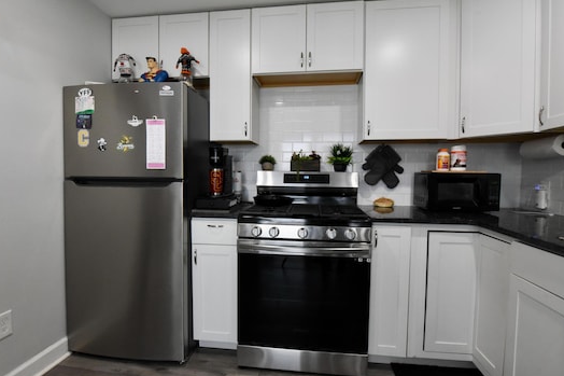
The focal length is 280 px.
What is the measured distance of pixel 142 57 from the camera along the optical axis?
2.19 m

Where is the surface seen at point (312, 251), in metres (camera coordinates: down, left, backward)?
(0.38, -0.18, -1.66)

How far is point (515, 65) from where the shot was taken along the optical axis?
1673 millimetres

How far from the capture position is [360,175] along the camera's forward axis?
2.28m

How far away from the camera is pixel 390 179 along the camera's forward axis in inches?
87.8

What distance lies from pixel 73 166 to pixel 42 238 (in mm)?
473

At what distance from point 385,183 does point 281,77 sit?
1.19m

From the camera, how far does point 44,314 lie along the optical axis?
173cm

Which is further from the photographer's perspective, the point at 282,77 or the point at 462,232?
the point at 282,77

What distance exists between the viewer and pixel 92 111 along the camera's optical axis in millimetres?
1764

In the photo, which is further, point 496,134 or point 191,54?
point 191,54

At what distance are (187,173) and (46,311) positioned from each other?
122 cm

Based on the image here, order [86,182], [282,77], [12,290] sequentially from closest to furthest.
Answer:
1. [12,290]
2. [86,182]
3. [282,77]

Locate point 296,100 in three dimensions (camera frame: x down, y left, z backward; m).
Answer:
(-0.74, -0.12, -2.34)

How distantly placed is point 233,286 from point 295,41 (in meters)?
1.76

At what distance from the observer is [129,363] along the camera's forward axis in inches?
71.1

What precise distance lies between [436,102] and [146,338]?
249 cm

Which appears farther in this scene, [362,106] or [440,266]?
[362,106]

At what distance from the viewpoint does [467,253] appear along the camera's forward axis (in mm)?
1656

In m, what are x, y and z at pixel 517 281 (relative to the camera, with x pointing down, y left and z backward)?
(0.44, -1.10, -1.30)

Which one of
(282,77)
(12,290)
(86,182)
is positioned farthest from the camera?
(282,77)

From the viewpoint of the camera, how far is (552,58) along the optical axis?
1509 millimetres

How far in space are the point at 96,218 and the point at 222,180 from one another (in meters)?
0.84
